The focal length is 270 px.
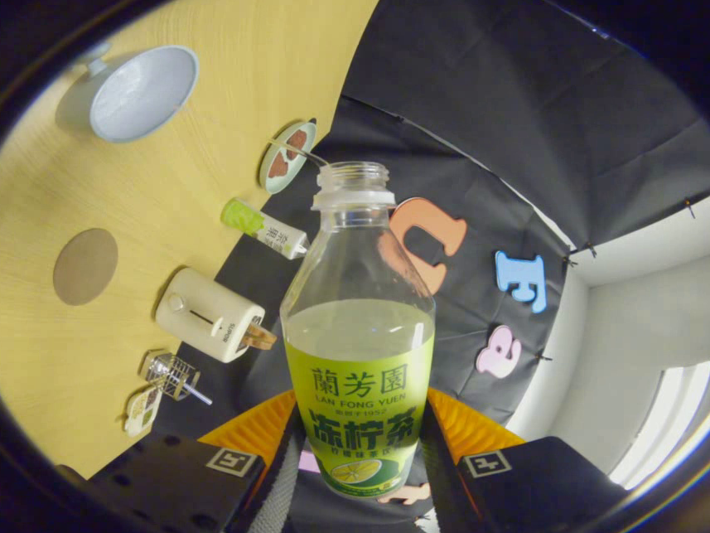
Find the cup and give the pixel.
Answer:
(144, 93)

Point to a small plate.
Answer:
(287,155)

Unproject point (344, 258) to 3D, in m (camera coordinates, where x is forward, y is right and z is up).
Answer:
(0.099, -0.004, 0.004)

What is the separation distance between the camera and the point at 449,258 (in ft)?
2.810

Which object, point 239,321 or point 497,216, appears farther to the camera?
point 497,216

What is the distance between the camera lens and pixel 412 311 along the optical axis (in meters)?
0.094

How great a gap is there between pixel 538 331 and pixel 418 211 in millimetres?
831

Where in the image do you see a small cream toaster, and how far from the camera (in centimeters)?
(210, 314), 42.2 centimeters

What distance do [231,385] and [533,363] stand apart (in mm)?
1226

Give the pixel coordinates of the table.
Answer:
(77, 351)

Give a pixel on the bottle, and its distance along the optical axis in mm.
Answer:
[359,343], 87 mm

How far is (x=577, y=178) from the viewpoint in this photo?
729 mm

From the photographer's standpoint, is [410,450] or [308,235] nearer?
[410,450]

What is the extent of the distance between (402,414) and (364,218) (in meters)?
0.094

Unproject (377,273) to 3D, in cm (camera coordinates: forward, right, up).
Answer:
(9.7, 0.8, -0.3)

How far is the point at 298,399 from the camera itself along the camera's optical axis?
4.06 inches

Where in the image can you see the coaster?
(85,266)

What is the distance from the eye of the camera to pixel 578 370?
117.0 cm

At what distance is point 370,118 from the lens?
800 mm

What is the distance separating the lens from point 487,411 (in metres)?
0.851

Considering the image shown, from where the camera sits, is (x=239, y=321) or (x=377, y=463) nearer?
(x=377, y=463)

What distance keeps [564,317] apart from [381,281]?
1.596m

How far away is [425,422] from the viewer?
106 mm
